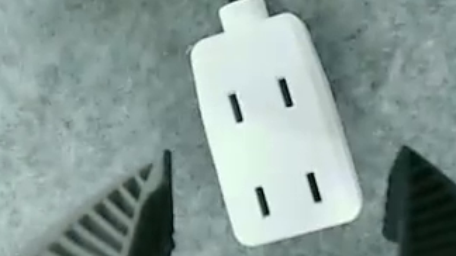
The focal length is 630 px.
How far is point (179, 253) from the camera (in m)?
0.174
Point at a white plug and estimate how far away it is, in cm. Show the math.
Position in the image: (279, 149)
Edge pixels: (236, 0), (303, 234)
Size in pixels = √((303 - 236)² + (234 - 0)²) = 243 px
Actual size ≈ 5.5 cm
Distance = focal length · actual size / size in pixels = 630 · 5.5 / 243 = 14.3 cm
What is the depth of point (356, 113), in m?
0.161
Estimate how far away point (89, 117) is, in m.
0.178
